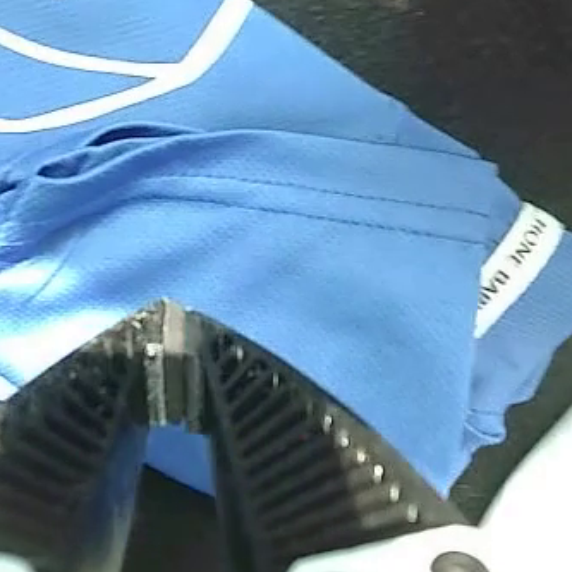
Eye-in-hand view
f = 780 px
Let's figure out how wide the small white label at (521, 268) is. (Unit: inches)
Somewhere near 0.5 in.

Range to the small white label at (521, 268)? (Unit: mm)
It's roughly 187 mm from the lens.

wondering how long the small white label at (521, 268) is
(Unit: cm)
Probably 3.2 cm.

